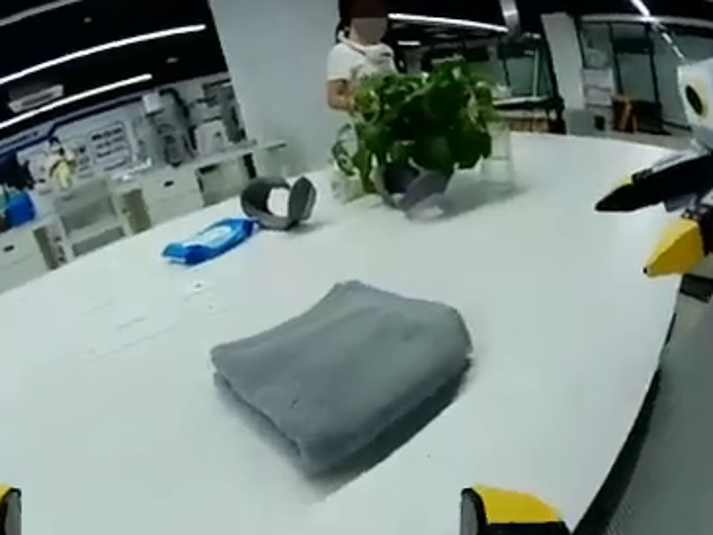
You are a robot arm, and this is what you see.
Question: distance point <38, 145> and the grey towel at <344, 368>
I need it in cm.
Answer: Around 618.0 cm

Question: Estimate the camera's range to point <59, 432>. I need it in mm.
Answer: Around 308 mm

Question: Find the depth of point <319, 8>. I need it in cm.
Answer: Around 330.7 cm

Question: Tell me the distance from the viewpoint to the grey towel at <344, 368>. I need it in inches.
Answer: Around 12.3 in

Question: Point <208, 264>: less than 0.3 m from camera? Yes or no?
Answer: No

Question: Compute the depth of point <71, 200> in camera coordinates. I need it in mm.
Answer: Around 2271 mm

